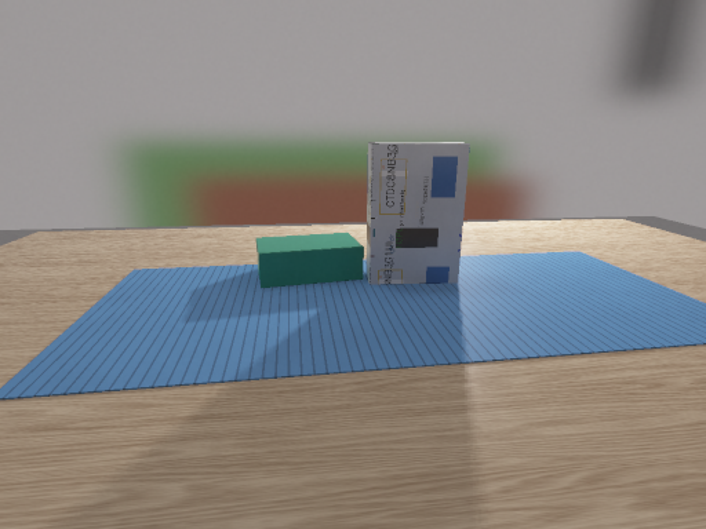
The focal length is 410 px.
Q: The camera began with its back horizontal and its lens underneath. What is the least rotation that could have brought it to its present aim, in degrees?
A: 72
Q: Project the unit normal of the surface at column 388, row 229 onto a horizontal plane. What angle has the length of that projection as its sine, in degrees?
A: 90
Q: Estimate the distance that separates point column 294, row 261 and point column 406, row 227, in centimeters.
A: 14
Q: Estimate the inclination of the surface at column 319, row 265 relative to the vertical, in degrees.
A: 0
